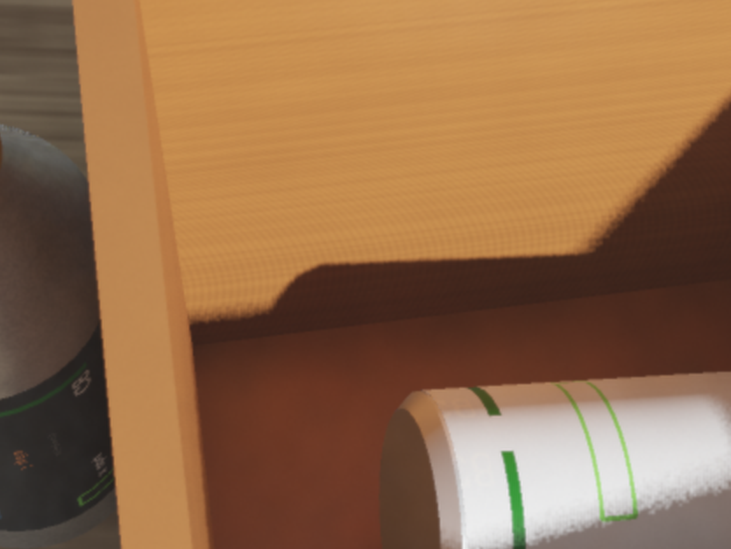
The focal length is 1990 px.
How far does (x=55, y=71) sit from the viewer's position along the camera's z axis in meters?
0.616

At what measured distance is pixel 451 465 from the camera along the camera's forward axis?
46.0 cm

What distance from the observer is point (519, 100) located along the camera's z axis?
473mm

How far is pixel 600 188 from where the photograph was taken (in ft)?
1.707

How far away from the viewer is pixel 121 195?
35.0 cm

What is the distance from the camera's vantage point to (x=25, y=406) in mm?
465

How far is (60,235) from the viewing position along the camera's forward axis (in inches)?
17.33

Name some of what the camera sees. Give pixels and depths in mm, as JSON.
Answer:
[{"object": "can", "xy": [640, 509], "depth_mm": 466}]
